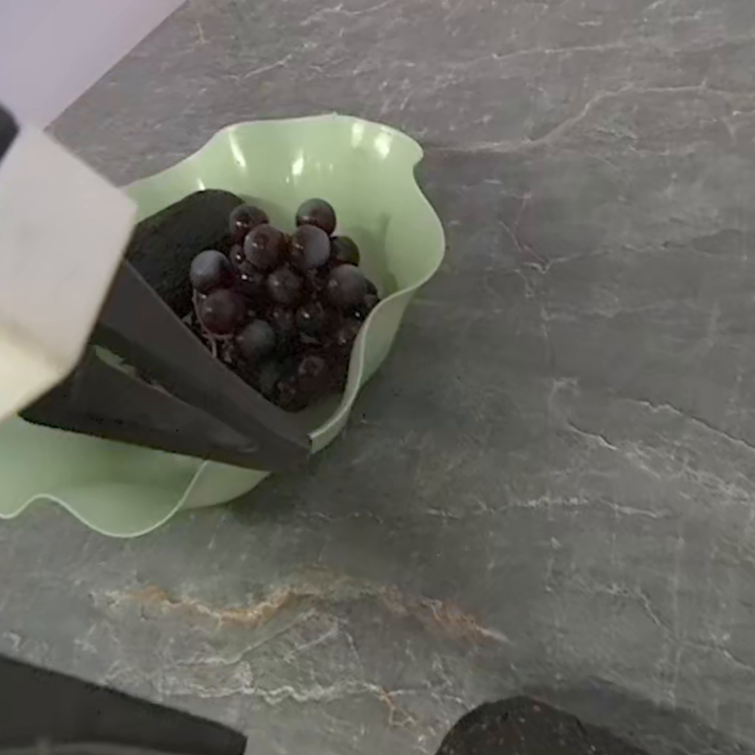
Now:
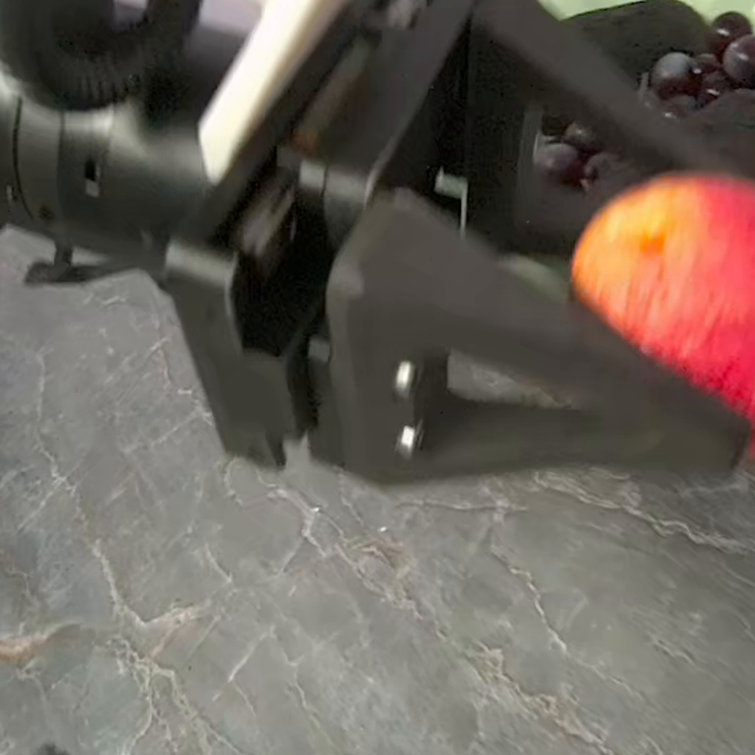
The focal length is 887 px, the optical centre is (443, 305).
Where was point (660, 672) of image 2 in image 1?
out of view
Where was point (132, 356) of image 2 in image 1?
out of view
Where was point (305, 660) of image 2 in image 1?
out of view
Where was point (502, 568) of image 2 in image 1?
out of view
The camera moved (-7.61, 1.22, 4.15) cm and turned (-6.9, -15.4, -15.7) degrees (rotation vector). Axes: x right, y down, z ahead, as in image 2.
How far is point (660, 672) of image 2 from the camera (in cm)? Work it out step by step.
Same point in image 1: out of view, so can't triangulate
Estimated depth ≈ 26.8 cm
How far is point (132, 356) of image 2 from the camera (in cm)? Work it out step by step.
Same point in image 1: out of view, so can't triangulate
Estimated depth ≈ 47.7 cm
